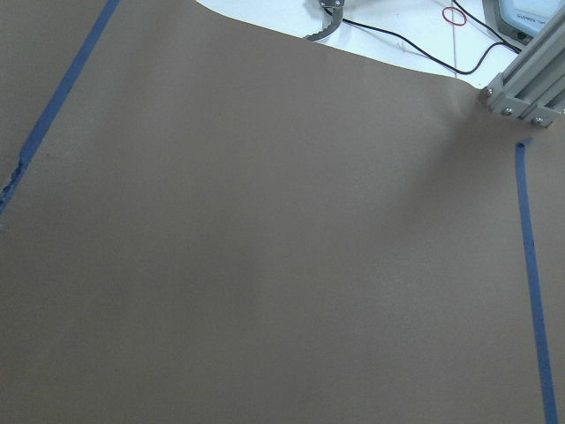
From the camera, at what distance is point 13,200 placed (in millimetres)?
274

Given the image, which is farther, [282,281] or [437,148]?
[437,148]

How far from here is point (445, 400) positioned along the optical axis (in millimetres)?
272

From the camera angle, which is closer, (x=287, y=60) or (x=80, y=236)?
(x=80, y=236)

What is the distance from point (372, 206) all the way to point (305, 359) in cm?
13.3

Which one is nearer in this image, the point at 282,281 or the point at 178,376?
the point at 178,376

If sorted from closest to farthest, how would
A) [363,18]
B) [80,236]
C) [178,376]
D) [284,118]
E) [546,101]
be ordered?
[178,376] → [80,236] → [284,118] → [546,101] → [363,18]

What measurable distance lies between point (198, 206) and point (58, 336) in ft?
0.393

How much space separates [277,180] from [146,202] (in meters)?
0.100

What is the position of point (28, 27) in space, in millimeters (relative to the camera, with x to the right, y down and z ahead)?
(-211, -155, 339)

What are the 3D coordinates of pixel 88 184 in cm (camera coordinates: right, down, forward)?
(-13.7, -2.1, 29.0)

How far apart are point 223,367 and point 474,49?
0.599m

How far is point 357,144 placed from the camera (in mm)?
356

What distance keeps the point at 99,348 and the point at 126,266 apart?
0.053 metres

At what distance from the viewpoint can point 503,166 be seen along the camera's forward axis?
0.379 meters

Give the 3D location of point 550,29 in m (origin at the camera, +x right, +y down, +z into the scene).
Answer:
(0.221, -0.153, 0.337)

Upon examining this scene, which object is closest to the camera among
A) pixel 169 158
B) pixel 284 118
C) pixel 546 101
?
pixel 169 158

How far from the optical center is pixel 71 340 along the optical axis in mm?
244

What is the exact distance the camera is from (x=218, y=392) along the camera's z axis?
0.813 ft

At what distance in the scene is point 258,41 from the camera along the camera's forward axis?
387 millimetres

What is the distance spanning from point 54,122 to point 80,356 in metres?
0.173

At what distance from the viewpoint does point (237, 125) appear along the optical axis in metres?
0.338

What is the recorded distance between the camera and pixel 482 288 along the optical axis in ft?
1.041
